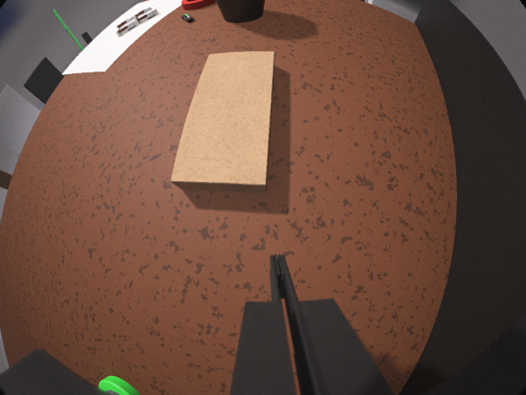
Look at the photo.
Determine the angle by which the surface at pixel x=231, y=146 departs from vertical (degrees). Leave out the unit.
90
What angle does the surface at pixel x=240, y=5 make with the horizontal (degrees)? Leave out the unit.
80
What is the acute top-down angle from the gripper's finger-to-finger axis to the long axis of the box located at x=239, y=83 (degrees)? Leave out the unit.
87
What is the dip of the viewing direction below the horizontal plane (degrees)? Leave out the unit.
75
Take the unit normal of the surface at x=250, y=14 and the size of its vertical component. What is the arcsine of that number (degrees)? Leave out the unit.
10
